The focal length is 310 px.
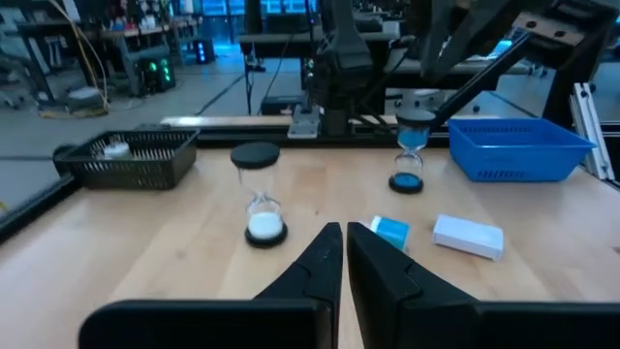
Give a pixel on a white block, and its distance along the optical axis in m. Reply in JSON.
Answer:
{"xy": [468, 237], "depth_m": 0.302}

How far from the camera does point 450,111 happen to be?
1.622 feet

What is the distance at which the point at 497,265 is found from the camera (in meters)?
0.291

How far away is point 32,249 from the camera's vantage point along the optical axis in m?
0.325

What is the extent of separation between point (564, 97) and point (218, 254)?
0.546 meters

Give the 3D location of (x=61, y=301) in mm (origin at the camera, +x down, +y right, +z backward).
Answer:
(106, -215, -267)

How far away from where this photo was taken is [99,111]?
133.69 inches

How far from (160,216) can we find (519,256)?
38.9 centimetres

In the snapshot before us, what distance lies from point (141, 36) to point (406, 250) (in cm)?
470.3

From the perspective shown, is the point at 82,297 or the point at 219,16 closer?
the point at 82,297

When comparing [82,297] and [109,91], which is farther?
[109,91]

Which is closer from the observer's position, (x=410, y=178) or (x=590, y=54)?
(x=410, y=178)

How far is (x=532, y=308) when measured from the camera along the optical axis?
1.36 inches

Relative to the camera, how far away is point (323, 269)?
0.231 ft

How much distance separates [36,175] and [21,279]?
2.520m

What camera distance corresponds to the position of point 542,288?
0.869 ft

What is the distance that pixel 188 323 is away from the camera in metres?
0.036

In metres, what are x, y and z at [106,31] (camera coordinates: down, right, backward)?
(-1.649, -2.325, -3.498)
